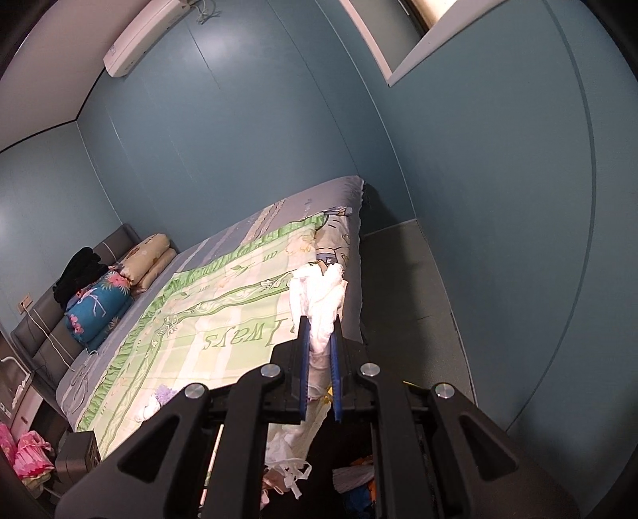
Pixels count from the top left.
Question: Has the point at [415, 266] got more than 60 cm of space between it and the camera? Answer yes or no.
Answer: yes

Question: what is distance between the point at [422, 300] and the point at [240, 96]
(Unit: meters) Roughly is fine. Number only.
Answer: 1.66

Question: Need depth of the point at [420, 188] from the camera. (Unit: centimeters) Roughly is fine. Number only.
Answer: 90

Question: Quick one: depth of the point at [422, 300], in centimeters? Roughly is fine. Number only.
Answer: 102

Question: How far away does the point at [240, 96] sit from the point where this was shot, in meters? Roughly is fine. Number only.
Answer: 1.34

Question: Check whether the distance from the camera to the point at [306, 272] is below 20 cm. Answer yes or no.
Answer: yes

